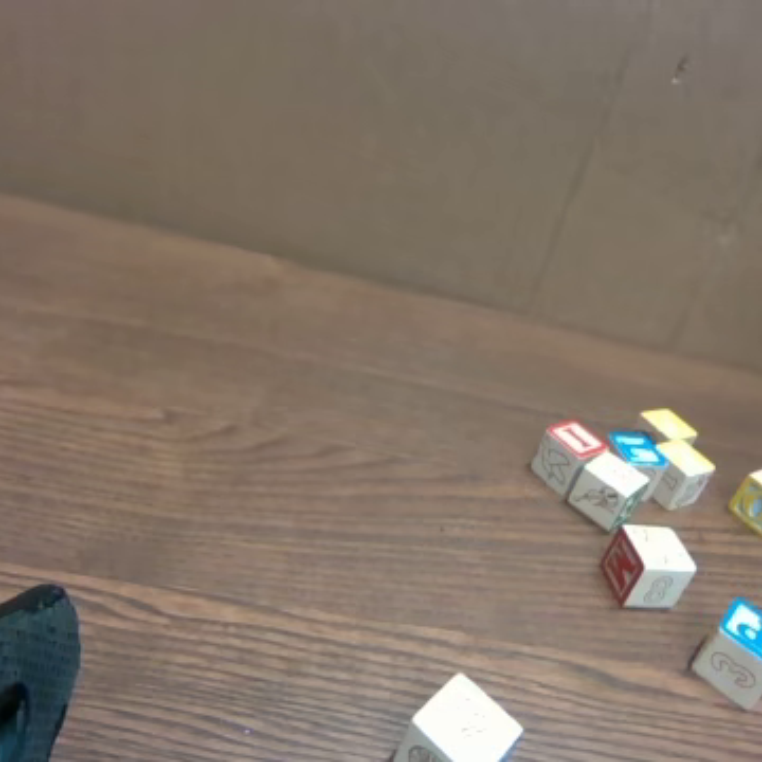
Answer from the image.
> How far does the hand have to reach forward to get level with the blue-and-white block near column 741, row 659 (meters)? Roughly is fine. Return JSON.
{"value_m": 0.15}
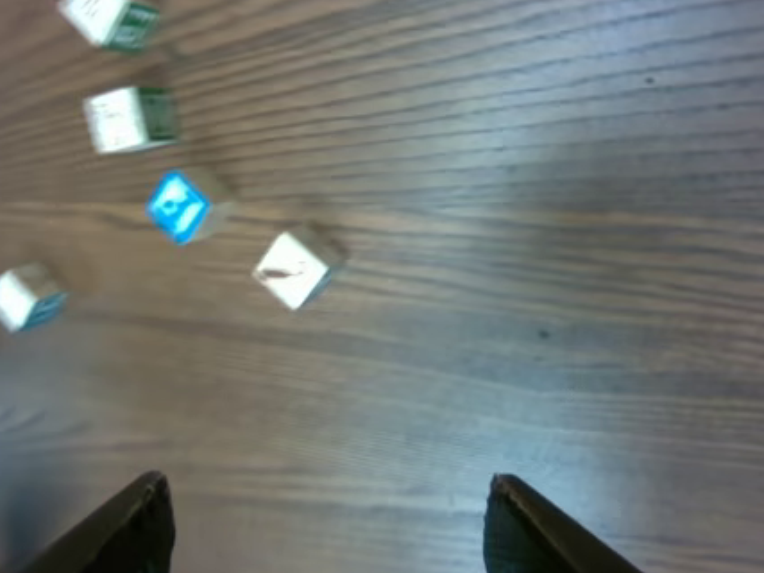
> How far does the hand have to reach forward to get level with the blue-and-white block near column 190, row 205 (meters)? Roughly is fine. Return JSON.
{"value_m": 0.23}
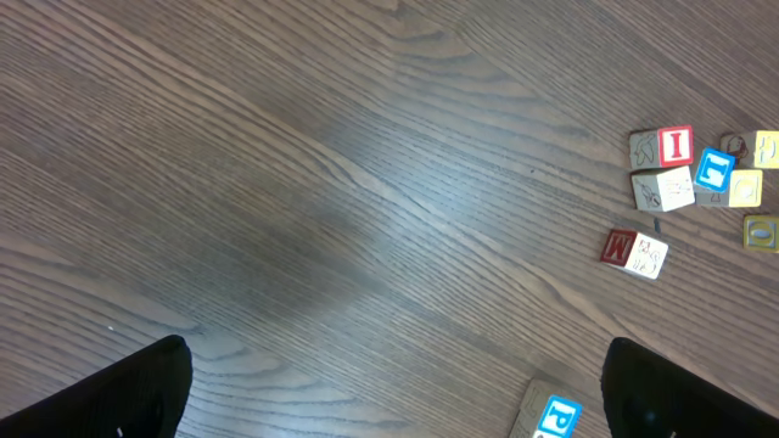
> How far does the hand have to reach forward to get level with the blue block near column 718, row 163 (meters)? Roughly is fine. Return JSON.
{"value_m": 0.23}
